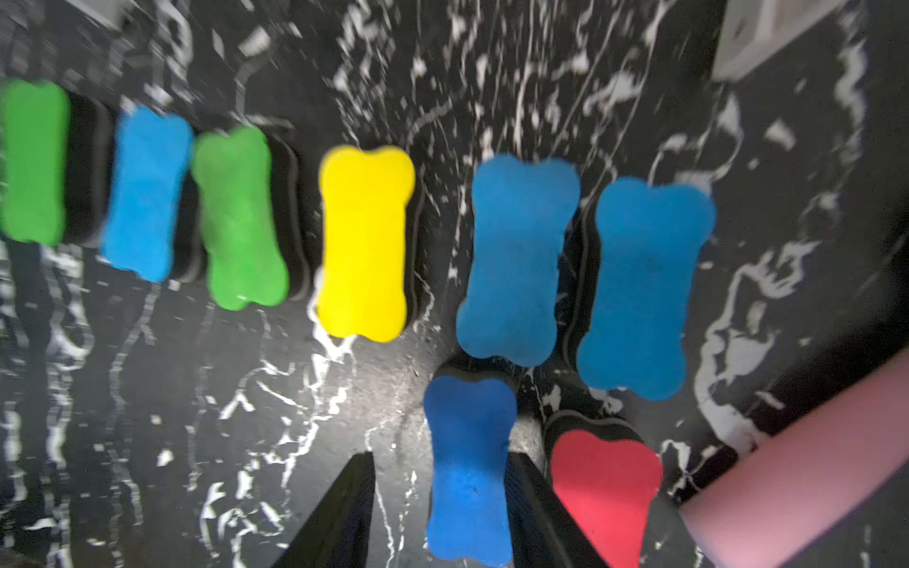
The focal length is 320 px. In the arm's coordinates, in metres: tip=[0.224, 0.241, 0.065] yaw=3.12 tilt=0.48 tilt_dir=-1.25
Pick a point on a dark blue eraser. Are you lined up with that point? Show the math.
Dark blue eraser: at (469, 472)
Where the gripper would land: (452, 437)
Offset right in the image: about 0.006 m
Offset up in the image: about -0.013 m
Image right, in the arm's axes = (cos(yaw), sin(yaw)) = (cos(3.12), sin(3.12)) = (-1.000, 0.022)
Image up, in the arm's axes = (-sin(yaw), cos(yaw)) = (-0.022, -1.000)
Move = offset right * image right + offset up * image up = 0.006 * (-1.000, 0.022) + (-0.013) * (-0.022, -1.000) = (-0.006, 0.013) m
Goal = tip + move = (0.224, 0.241) + (-0.006, 0.013) = (0.218, 0.254) m
Length of the move = sqrt((-0.006)^2 + 0.013^2) = 0.014 m
Lined up (within 0.02 m)? 0.014 < 0.02, so yes
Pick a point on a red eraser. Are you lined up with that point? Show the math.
Red eraser: at (602, 491)
Where the gripper would land: (452, 437)
Offset right in the image: about 0.054 m
Offset up in the image: about -0.019 m
Image right, in the arm's axes = (cos(yaw), sin(yaw)) = (cos(3.12), sin(3.12)) = (-1.000, 0.022)
Image up, in the arm's axes = (-sin(yaw), cos(yaw)) = (-0.022, -1.000)
Move = offset right * image right + offset up * image up = 0.054 * (-1.000, 0.022) + (-0.019) * (-0.022, -1.000) = (-0.054, 0.020) m
Goal = tip + move = (0.224, 0.241) + (-0.054, 0.020) = (0.170, 0.261) m
Length of the move = sqrt((-0.054)^2 + 0.020^2) = 0.058 m
Lined up (within 0.02 m)? 0.058 >= 0.02, so no
